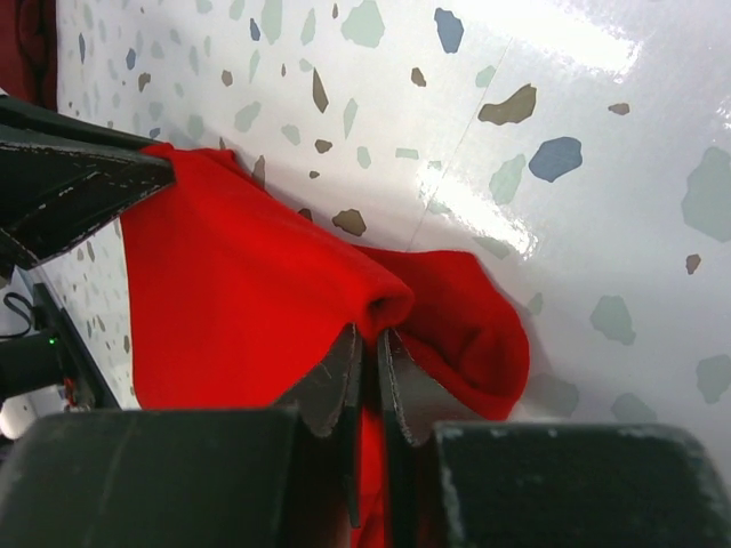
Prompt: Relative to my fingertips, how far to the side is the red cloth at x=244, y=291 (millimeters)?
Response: left 62

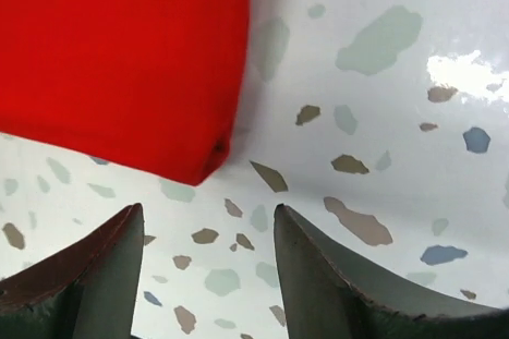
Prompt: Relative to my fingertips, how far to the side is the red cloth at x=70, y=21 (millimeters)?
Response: left 51

